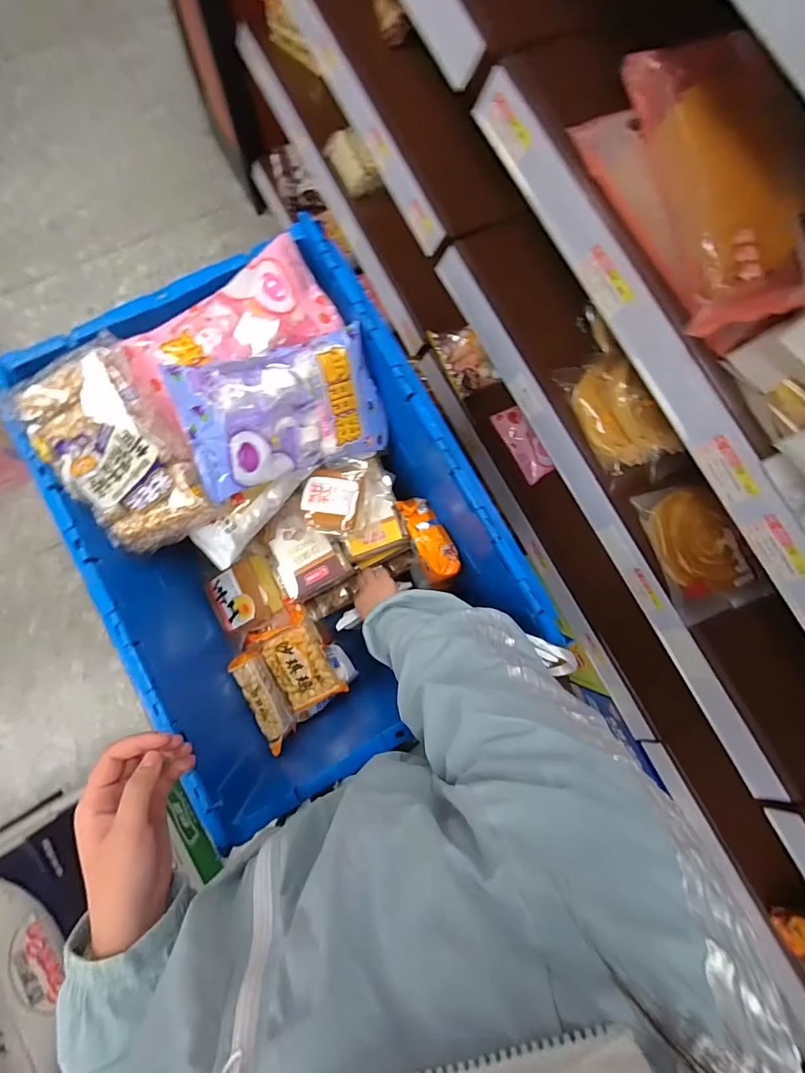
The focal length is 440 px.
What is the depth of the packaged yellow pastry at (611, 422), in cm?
57.2
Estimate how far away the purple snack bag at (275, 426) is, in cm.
51.5
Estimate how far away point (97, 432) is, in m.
0.461
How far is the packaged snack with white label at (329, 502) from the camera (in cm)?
58.6
